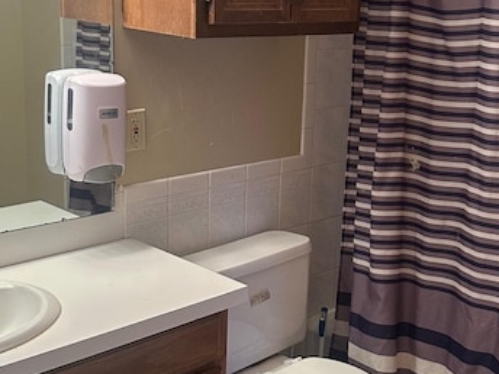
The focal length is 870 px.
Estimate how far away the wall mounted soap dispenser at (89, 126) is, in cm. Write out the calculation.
Opposite edges: (84, 69), (85, 183)
True size ~ 29.8 cm
Apparent size = sqrt((85 - 84)**2 + (183 - 69)**2) = 114 px
Depth = focal length * true size / apparent size = 870 * 29.8 / 114 = 227.4 cm
